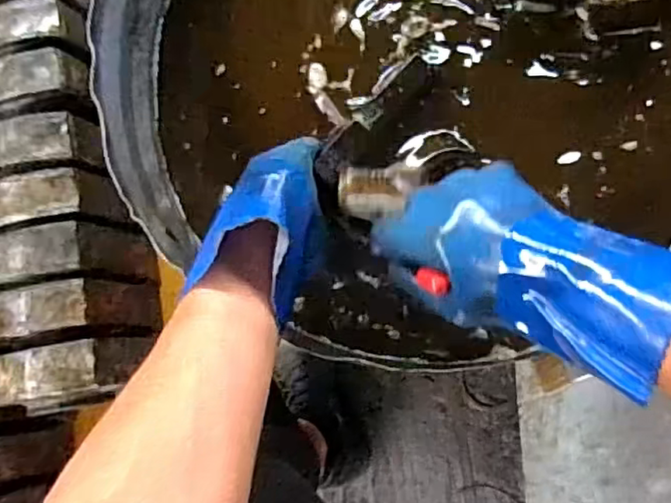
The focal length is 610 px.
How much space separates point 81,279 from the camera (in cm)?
89.7

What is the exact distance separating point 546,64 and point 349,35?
0.649ft

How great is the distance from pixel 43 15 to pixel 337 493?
78.8 cm

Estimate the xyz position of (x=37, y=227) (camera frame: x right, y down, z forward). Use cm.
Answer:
(-36.7, -2.9, 90.9)

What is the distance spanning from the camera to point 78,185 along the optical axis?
91.7 centimetres

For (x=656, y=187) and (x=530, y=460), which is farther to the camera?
(x=530, y=460)

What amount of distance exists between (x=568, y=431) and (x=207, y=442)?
0.586 meters

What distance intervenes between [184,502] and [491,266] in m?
0.207

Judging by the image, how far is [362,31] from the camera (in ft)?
2.031

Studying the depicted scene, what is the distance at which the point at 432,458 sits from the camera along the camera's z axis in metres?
0.850

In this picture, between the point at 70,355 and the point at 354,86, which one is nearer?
the point at 354,86

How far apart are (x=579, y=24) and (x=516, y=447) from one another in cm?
54.7

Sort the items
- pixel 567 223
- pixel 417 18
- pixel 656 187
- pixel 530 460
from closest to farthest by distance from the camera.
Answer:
pixel 567 223 < pixel 656 187 < pixel 417 18 < pixel 530 460

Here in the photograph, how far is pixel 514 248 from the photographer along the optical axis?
353 mm

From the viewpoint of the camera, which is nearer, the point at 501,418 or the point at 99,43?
the point at 99,43

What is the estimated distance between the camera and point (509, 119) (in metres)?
0.558

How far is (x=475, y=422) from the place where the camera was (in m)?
0.827

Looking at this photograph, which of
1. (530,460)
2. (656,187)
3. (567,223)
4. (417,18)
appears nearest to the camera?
(567,223)

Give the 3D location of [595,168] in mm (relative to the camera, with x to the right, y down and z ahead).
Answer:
(239, -76, 522)

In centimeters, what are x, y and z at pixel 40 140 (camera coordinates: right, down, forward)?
(-37.3, -14.7, 93.5)

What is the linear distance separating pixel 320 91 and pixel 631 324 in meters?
0.409

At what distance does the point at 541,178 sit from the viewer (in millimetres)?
540

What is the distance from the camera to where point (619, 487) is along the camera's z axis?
29.57 inches
